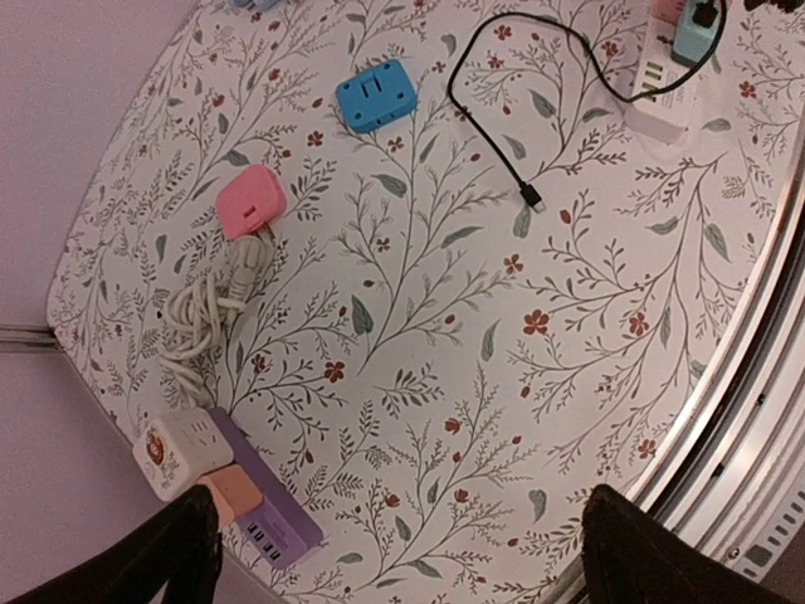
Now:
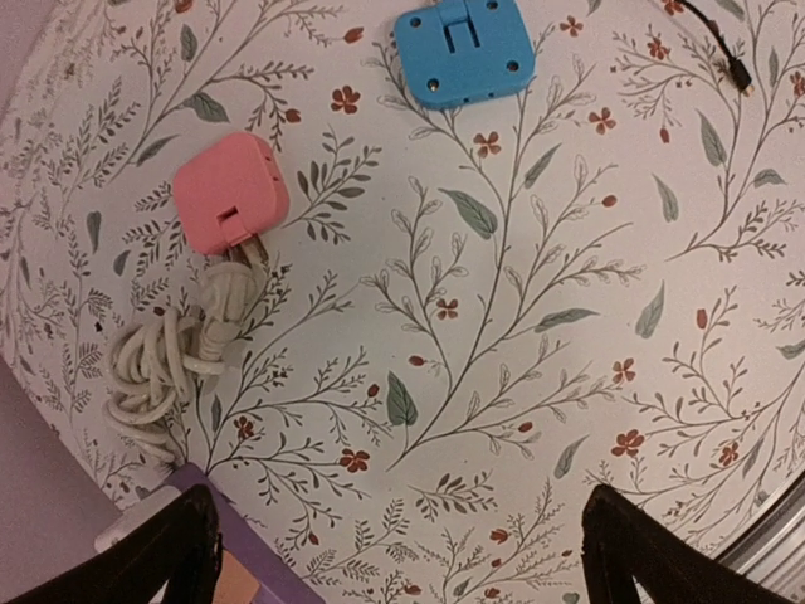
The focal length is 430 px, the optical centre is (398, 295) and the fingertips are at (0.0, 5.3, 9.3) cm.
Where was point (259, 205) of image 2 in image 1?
[268, 202]
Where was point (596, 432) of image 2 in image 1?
[506, 315]
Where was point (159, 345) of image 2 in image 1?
[202, 291]
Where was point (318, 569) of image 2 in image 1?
[314, 491]
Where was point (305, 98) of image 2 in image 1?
[292, 142]
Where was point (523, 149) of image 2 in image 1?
[417, 141]
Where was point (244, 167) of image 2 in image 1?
[258, 183]
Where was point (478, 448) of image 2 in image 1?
[419, 342]
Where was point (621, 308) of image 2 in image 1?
[499, 221]
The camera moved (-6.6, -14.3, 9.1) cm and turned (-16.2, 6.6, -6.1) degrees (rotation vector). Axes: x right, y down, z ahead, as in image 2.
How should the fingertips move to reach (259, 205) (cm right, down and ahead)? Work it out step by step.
In image 1: (268, 202)
Lens distortion: small
With the camera's turn undone = (268, 202) rotated by (16.2, -6.6, 6.1) degrees = (212, 35)
Shift in y = 35 − 205 = -170 px
Pixels from centre = 35 − 295 = -260 px
Depth = (focal length × move down − pixels from centre × move ahead) ÷ shift = (430 × (-14.3) − (-260) × 9.1) ÷ (-170) = (-6149 − (-2366)) ÷ (-170) = -3783 ÷ (-170) = 22.3 cm
Right of the camera ≈ -7.6 cm
Down from the camera ≈ -4.9 cm
Offset = (right, down, depth) − fingertips = (-7.6, -4.9, 22.3) − (0.0, 5.3, 9.3) = (-7.6, -10.2, 13.0) cm
Between the fingers? no
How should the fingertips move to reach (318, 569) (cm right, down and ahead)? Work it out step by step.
In image 1: (314, 491)
Lens distortion: too large to triangulate
Estimated depth ≈ 27.0 cm
Right of the camera ≈ -5.9 cm
Down from the camera ≈ 20.2 cm
Offset = (right, down, depth) − fingertips = (-5.9, 20.2, 27.0) − (0.0, 5.3, 9.3) = (-5.9, 14.9, 17.7) cm
Between the fingers? no
